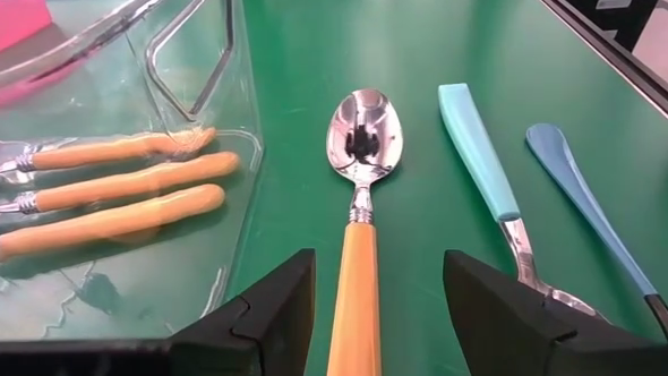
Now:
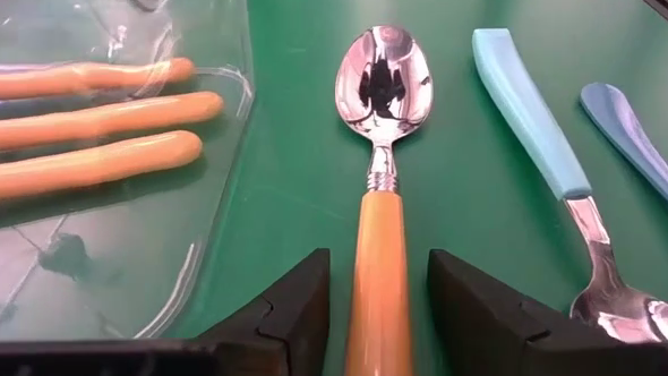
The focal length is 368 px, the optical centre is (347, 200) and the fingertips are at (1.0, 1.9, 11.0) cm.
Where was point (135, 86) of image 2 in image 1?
[173, 150]
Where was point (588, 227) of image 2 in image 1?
[518, 241]
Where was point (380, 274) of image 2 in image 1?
[353, 286]
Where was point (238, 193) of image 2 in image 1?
[252, 230]
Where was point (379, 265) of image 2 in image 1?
[354, 283]
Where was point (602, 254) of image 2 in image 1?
[526, 262]
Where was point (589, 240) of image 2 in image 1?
[518, 252]
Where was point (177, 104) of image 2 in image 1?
[204, 163]
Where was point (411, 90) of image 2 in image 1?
[384, 143]
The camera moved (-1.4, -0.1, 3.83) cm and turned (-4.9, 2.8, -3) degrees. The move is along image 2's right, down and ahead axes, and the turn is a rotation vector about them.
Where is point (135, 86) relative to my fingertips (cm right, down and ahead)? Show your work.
Match in image 1: (173, 150)
Lens distortion: small
With the camera's turn undone = (173, 150) rotated by (4.9, -2.8, 3) degrees = (151, 106)
Shift in y = 106 - 86 = 20 px
Pixels from centre = 106 - 200 = -94 px
Depth = (focal length · move down - pixels from centre · move ahead) / shift = (368 · (-0.1) - (-94) · 3.83) / 20 = (-36.8 - (-360.02)) / 20 = 323.22 / 20 = 16.2 cm
Right of the camera = (x - centre x) · depth / focal length = (135 - 347) · 16.2 / 368 = -9.3 cm
Down from the camera = (y - centre y) · depth / focal length = (86 - 200) · 16.2 / 368 = -5.0 cm
From the fingertips = (right, down, depth) - fingertips = (-9.3, -5.0, 16.2) - (1.0, 1.9, 11.0) = (-10.3, -6.9, 5.2) cm
Between the fingers? no
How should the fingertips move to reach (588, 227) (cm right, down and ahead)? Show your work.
Match in image 1: (518, 241)
Lens distortion: small
With the camera's turn undone = (518, 241) rotated by (4.9, -2.8, 3) degrees = (494, 217)
Shift in x = 494 - 588 = -94 px
Pixels from centre = 494 - 347 = 147 px
Depth = (focal length · move right - pixels from centre · move ahead) / shift = (368 · (-1.4) - 147 · 3.83) / (-94) = (-515.2 - 563.01) / (-94) = -1078.21 / (-94) = 11.5 cm
Right of the camera = (x - centre x) · depth / focal length = (588 - 347) · 11.5 / 368 = 7.5 cm
Down from the camera = (y - centre y) · depth / focal length = (227 - 200) · 11.5 / 368 = 0.8 cm
From the fingertips = (right, down, depth) - fingertips = (7.5, 0.8, 11.5) - (1.0, 1.9, 11.0) = (6.5, -1.1, 0.5) cm
Between the fingers? no
